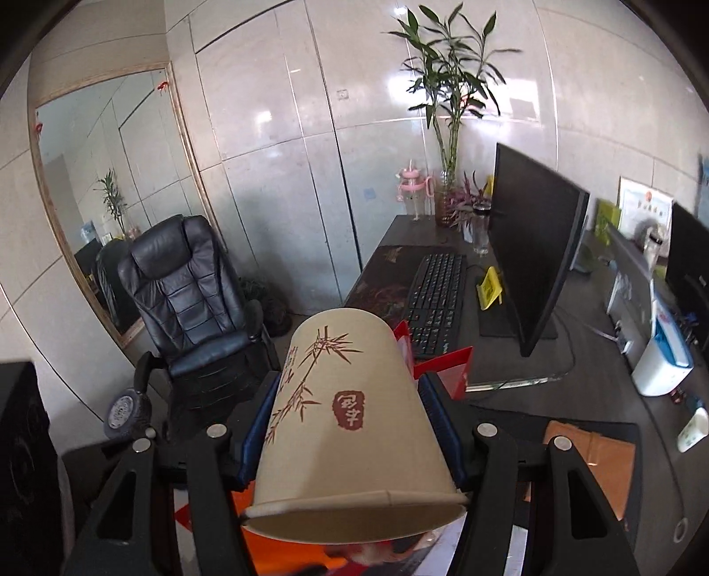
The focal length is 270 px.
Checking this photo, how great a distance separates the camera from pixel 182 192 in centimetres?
164.0

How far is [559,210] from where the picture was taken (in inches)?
11.16

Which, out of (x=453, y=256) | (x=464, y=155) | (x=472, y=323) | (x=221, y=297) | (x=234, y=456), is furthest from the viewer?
(x=221, y=297)

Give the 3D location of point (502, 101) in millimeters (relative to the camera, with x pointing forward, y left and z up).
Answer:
(730, -617, 827)

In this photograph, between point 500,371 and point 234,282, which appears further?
point 234,282

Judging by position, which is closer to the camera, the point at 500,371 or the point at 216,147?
the point at 500,371

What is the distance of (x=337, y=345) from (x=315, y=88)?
1.350m

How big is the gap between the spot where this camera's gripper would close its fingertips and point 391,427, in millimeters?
61

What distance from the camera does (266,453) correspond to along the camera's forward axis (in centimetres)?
6.7

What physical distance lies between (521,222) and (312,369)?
54.7 cm

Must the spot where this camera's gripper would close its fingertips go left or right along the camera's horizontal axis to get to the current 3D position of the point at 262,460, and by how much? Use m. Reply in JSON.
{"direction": "left", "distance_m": 0.026}

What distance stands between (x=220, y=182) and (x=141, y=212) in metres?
1.297

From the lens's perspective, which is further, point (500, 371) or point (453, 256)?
point (453, 256)

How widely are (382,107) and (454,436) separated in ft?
4.131

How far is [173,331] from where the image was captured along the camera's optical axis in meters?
1.078

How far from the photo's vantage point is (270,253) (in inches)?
68.46

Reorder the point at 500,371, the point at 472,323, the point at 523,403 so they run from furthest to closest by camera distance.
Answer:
the point at 472,323
the point at 500,371
the point at 523,403

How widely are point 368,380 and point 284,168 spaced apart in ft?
4.864

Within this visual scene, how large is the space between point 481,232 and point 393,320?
451 mm

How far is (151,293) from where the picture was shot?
983 millimetres

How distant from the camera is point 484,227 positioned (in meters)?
0.785

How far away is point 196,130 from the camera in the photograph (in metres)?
1.263

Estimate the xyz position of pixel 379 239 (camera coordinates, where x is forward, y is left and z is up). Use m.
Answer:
(1.400, -0.156, 0.353)

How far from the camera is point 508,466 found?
0.173ft

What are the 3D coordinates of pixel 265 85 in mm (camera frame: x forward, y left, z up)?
(991, 424, 1122)

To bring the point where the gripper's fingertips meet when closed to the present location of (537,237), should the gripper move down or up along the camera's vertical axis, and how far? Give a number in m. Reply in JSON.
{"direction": "up", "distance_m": 0.155}

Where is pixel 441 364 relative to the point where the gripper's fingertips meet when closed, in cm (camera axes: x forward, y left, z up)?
(7.8, -7.2, -1.0)
